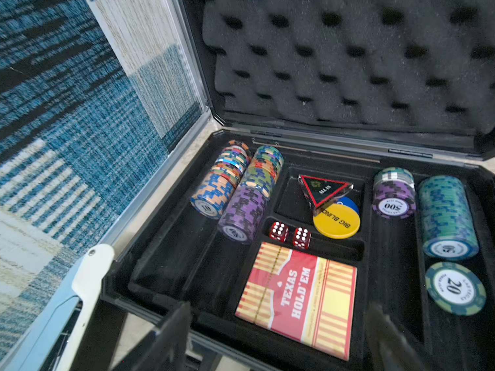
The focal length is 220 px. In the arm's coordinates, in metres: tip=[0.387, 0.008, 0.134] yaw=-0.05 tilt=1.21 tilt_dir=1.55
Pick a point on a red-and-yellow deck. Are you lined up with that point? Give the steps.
Red-and-yellow deck: at (301, 301)
Going straight down, the gripper lands at: (288, 345)
Offset right in the picture ≈ 0.012 m
Offset up in the picture ≈ 0.030 m
Picture right, in the arm's axes = (cos(yaw), sin(yaw)) = (cos(-0.05), sin(-0.05)) = (0.999, -0.050)
Picture up, in the arm's axes = (-sin(yaw), cos(yaw)) = (0.050, 0.999)
Move = offset right × picture right + offset up × picture up = 0.012 × (0.999, -0.050) + 0.030 × (0.050, 0.999) = (0.013, 0.029) m
New position = tip + move = (0.387, 0.008) + (0.013, 0.029) = (0.400, 0.037) m
Length of the move = √(0.013² + 0.029²) = 0.032 m
Lined up (within 0.02 m)? 0.032 ≥ 0.02, so no
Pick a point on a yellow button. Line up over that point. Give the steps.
Yellow button: at (336, 220)
Going straight down, the gripper lands at: (288, 345)
Offset right in the picture ≈ 0.051 m
Offset up in the picture ≈ 0.100 m
Picture right, in the arm's axes = (cos(yaw), sin(yaw)) = (cos(-0.05), sin(-0.05)) = (0.999, -0.050)
Picture up, in the arm's axes = (-sin(yaw), cos(yaw)) = (0.050, 0.999)
Move = offset right × picture right + offset up × picture up = 0.051 × (0.999, -0.050) + 0.100 × (0.050, 0.999) = (0.056, 0.097) m
New position = tip + move = (0.387, 0.008) + (0.056, 0.097) = (0.443, 0.105) m
Length of the move = √(0.056² + 0.097²) = 0.112 m
Lined up to begin with (within 0.02 m)? 0.112 ≥ 0.02, so no
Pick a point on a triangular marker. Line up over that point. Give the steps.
Triangular marker: at (324, 190)
Going straight down, the gripper lands at: (288, 345)
Offset right in the picture ≈ 0.044 m
Offset up in the picture ≈ 0.139 m
Picture right, in the arm's axes = (cos(yaw), sin(yaw)) = (cos(-0.05), sin(-0.05)) = (0.999, -0.050)
Picture up, in the arm's axes = (-sin(yaw), cos(yaw)) = (0.050, 0.999)
Move = offset right × picture right + offset up × picture up = 0.044 × (0.999, -0.050) + 0.139 × (0.050, 0.999) = (0.051, 0.137) m
New position = tip + move = (0.387, 0.008) + (0.051, 0.137) = (0.438, 0.145) m
Length of the move = √(0.051² + 0.137²) = 0.146 m
Lined up to begin with (within 0.02 m)? 0.146 ≥ 0.02, so no
